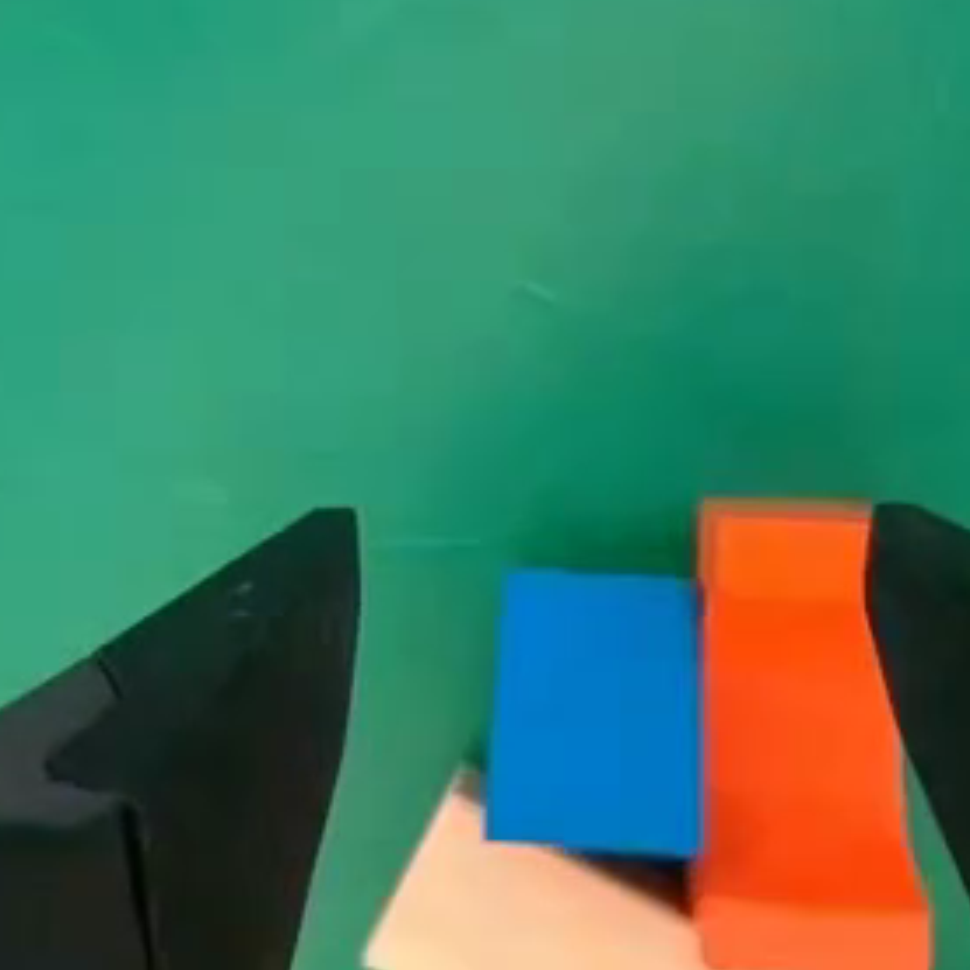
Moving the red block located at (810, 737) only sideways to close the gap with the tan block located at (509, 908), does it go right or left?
left
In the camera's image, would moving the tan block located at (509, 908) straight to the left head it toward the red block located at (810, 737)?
no
